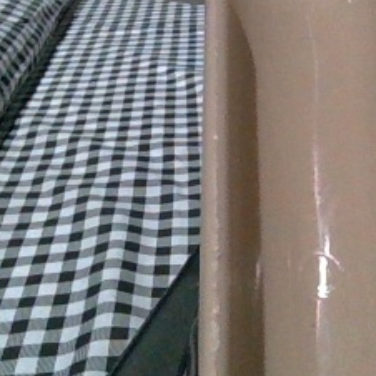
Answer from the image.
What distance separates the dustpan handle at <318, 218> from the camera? 8.3 cm.
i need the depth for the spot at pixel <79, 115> 68.0 cm.
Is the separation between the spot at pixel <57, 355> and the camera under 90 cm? Yes.
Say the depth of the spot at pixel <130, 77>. 76.4 cm.
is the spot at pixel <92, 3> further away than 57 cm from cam Yes.
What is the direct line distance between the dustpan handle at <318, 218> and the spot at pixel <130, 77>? 69.9 cm.
